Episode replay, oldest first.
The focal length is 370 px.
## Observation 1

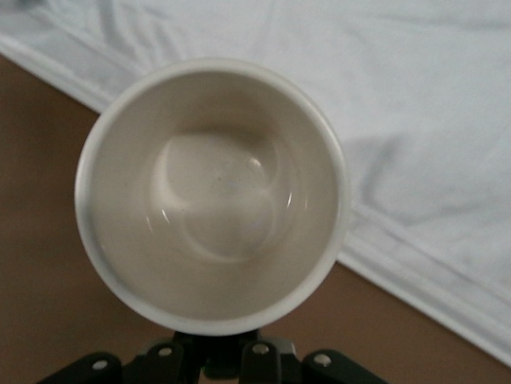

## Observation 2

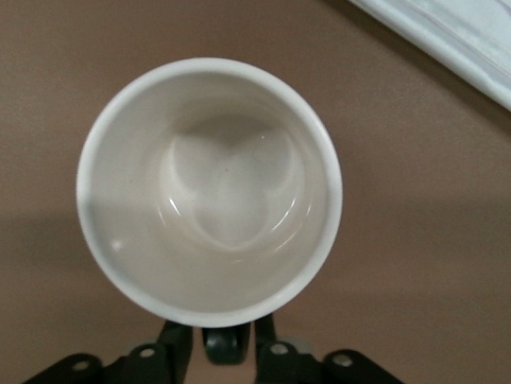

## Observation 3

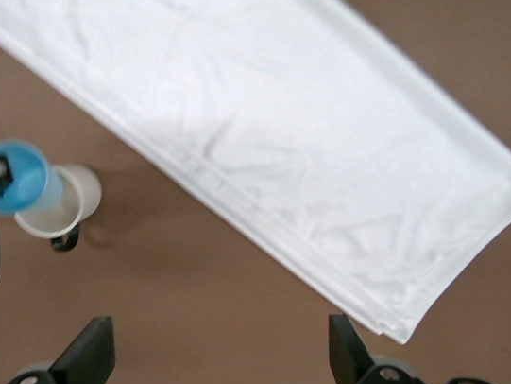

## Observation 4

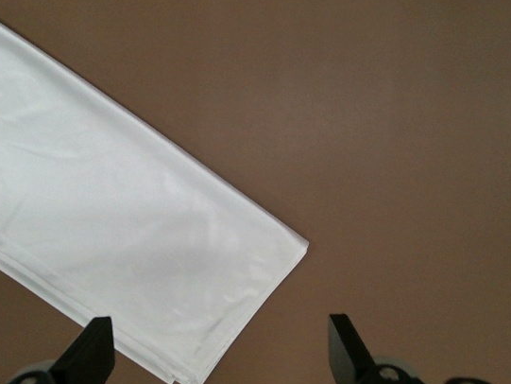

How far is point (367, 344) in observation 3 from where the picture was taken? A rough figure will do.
58 centimetres
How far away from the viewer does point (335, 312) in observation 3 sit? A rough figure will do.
57 centimetres
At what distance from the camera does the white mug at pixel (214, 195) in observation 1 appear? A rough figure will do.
17 centimetres
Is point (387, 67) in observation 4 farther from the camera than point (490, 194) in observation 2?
yes
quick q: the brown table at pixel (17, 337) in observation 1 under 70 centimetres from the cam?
yes
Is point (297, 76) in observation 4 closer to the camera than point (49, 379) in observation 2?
no
